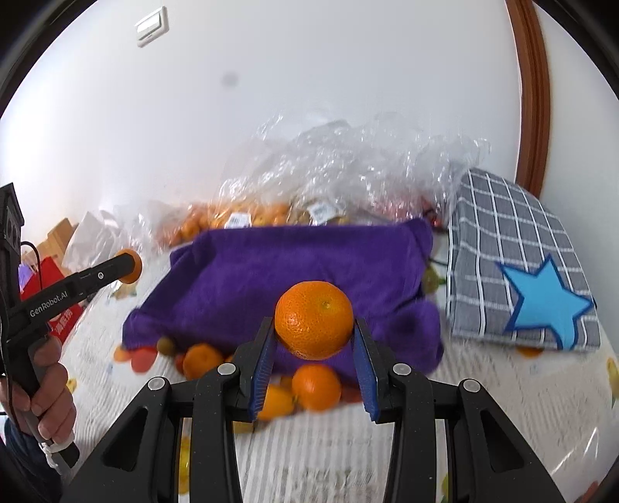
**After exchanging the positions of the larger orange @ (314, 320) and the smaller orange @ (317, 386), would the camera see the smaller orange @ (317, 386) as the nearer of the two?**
yes

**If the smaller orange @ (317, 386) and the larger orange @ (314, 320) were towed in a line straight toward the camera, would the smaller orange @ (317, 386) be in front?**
no

